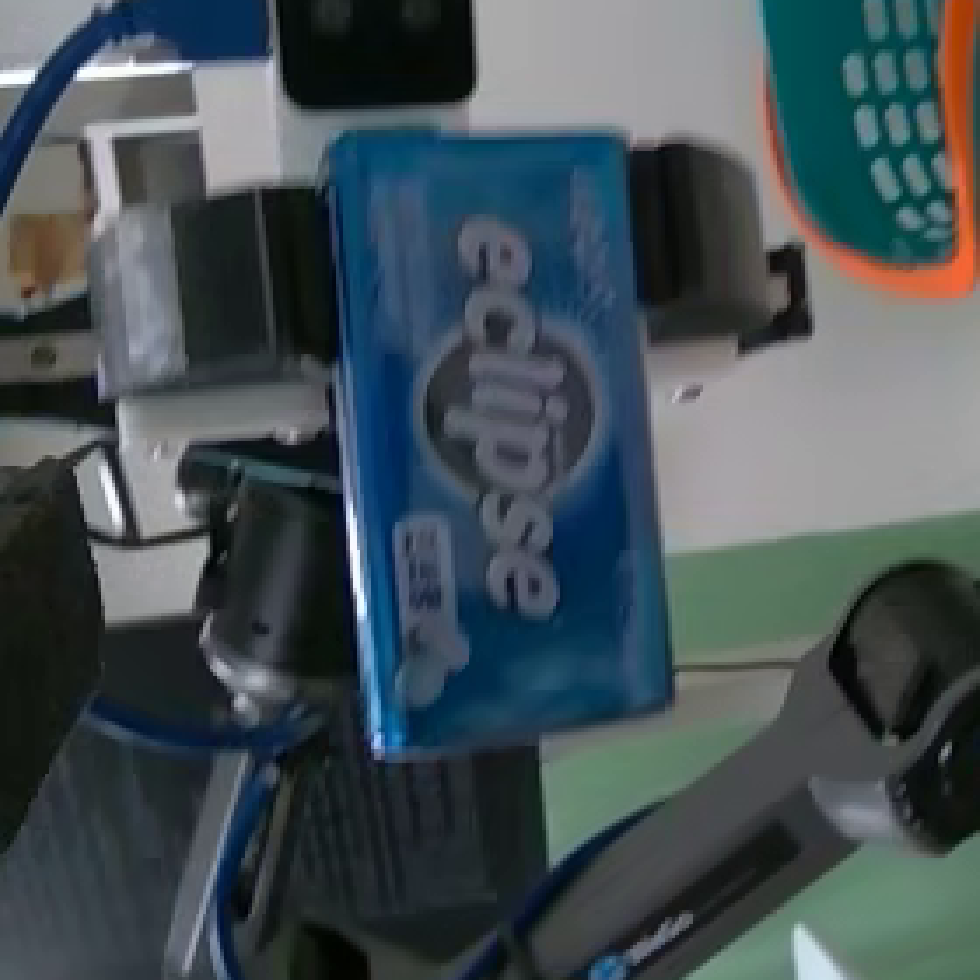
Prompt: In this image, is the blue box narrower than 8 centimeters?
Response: yes

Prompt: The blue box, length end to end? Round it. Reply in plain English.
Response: In the real world, the longest dimension of the blue box is about 8 centimeters.

